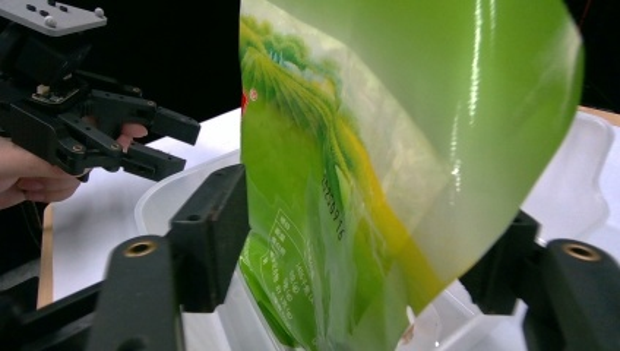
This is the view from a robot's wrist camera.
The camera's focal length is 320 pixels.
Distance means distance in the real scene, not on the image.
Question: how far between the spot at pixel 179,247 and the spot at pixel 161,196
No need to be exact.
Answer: Approximately 0.12 meters.

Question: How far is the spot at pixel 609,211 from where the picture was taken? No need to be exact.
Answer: The spot at pixel 609,211 sits about 0.17 meters away.

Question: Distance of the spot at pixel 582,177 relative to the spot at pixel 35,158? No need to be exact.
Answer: It's about 0.35 meters.

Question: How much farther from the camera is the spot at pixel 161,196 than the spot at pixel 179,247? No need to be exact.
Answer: The spot at pixel 161,196 is 0.10 meters farther back.

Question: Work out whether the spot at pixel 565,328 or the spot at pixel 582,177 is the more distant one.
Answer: The spot at pixel 582,177 is further.

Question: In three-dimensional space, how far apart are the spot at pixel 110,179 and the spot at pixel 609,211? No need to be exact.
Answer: That's roughly 0.44 meters.

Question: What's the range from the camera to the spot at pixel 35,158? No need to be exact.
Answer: The depth is 0.21 meters.

